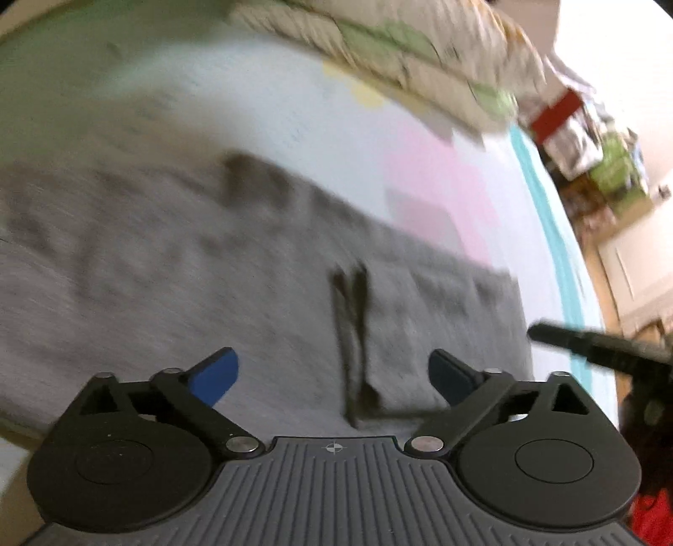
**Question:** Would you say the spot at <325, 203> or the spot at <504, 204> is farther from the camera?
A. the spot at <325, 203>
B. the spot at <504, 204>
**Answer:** B.

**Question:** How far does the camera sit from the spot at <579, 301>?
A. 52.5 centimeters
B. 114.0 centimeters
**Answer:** A.

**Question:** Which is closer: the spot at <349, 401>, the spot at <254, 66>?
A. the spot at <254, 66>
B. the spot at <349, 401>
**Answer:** B.

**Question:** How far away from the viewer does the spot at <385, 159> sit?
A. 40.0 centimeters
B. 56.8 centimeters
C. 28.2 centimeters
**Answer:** A.

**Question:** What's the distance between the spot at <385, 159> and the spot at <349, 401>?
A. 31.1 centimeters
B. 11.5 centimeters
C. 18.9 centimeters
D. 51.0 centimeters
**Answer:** A.

